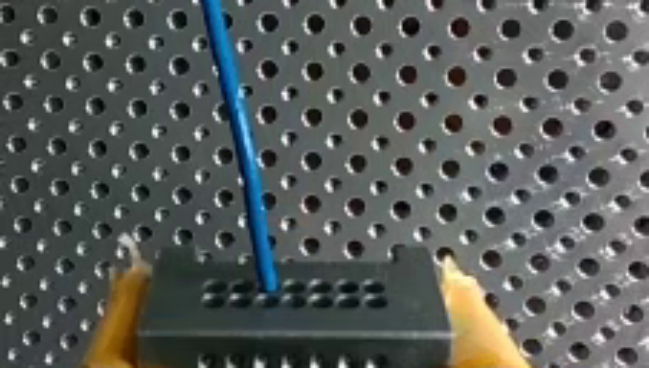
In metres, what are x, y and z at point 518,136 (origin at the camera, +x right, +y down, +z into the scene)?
(0.081, -0.020, 0.367)

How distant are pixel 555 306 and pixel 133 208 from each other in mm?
196

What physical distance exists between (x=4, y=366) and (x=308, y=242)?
0.17 meters

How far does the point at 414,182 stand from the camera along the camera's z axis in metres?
0.38

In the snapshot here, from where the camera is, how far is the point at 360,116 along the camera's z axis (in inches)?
14.85

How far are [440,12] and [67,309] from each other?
0.750ft

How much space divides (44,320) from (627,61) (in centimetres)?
29.4

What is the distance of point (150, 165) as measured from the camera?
1.288 feet

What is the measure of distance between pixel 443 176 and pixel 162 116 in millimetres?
128

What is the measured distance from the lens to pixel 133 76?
1.252 ft

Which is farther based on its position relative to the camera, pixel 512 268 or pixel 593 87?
pixel 512 268

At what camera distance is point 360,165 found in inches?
15.13

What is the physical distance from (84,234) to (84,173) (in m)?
0.03

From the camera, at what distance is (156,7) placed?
0.37 m

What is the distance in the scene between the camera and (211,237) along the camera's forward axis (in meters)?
0.40

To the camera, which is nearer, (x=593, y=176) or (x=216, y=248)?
(x=593, y=176)

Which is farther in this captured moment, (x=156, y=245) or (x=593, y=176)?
(x=156, y=245)

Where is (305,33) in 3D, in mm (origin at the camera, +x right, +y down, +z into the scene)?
(-8, -64, 366)

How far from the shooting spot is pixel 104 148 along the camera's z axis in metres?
0.40

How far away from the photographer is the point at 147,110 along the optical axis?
385 millimetres

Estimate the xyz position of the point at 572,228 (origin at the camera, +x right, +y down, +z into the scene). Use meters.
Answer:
(0.106, 0.019, 0.375)
